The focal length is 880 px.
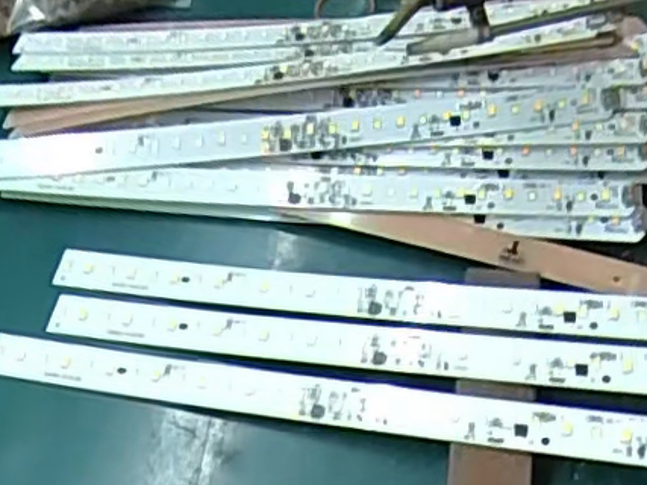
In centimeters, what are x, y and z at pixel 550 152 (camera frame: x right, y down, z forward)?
(9.7, -3.9, 37.0)

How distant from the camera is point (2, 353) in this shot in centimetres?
37.4

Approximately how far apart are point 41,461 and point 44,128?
15.8 cm

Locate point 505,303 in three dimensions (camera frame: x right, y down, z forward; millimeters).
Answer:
(70, 24, 334)

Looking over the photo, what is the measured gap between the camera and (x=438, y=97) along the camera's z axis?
0.391m

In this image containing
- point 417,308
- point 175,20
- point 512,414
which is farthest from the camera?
point 175,20

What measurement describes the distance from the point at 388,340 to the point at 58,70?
0.222m

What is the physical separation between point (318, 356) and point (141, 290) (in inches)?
3.42

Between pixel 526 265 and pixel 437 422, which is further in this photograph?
pixel 526 265

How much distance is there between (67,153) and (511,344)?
21.8 centimetres

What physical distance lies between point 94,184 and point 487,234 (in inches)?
6.97

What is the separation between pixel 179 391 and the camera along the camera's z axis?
35.1 centimetres

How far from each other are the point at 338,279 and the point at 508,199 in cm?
8.0

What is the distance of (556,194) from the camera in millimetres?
363

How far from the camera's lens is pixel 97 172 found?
0.405m

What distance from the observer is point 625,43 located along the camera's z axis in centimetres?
39.7

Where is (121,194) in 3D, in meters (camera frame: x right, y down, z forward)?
(-0.091, -0.022, 0.405)

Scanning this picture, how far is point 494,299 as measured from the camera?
1.102 ft

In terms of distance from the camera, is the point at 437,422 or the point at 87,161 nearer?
the point at 437,422

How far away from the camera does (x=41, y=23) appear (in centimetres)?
46.7

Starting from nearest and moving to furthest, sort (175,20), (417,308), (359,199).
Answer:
(417,308) → (359,199) → (175,20)

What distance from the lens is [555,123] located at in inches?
14.66

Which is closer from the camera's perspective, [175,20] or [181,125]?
[181,125]
